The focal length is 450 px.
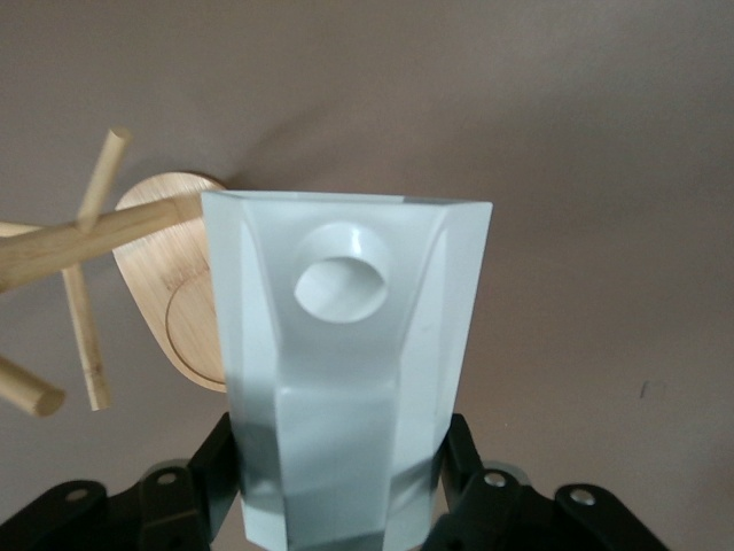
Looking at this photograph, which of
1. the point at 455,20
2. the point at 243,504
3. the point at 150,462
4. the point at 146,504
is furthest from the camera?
the point at 150,462

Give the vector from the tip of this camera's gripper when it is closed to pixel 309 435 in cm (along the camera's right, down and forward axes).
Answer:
(-0.5, -2.3, -5.1)

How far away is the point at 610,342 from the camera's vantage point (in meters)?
0.439

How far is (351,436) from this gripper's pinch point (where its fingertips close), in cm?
5.6

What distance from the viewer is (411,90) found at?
1.221 feet

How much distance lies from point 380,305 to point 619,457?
1.609 ft

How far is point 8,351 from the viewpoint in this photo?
1.441 feet

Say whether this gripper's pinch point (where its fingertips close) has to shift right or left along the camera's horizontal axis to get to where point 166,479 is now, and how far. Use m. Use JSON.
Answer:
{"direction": "left", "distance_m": 0.041}

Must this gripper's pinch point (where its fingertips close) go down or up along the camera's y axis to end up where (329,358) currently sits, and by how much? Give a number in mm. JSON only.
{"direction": "up", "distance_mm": 43}

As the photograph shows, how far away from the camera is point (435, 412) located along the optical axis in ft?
0.401

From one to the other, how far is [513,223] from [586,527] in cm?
33.9

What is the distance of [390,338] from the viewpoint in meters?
0.113

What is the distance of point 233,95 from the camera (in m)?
0.372

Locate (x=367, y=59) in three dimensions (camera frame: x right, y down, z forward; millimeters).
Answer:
(-3, -183, 365)

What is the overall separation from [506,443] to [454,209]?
430 millimetres

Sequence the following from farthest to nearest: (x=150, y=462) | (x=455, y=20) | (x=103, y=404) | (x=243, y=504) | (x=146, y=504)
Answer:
(x=150, y=462), (x=455, y=20), (x=103, y=404), (x=243, y=504), (x=146, y=504)

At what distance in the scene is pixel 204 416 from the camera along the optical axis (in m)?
0.461

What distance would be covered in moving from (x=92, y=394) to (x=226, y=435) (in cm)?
16.4

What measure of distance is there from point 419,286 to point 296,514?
7.2cm

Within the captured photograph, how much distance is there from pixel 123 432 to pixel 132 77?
0.350m

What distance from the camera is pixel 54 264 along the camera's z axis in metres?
0.237

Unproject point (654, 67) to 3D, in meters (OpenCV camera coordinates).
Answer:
(0.237, -0.178, 0.368)

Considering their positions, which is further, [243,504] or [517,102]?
[517,102]

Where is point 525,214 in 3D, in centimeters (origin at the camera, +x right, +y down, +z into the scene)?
(14.1, -6.0, 40.2)

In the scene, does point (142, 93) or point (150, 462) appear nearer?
point (142, 93)

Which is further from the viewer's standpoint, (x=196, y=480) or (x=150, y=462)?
(x=150, y=462)

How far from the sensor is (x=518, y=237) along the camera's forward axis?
0.408 metres
